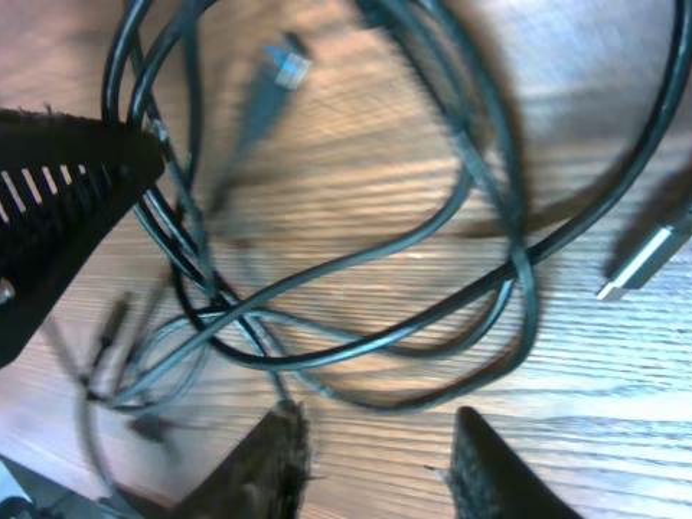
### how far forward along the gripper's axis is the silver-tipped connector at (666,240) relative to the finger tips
Roughly 3.9 cm

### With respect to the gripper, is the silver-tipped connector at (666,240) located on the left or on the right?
Right

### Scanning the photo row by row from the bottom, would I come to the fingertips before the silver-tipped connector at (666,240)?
Yes

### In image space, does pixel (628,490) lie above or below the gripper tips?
Below

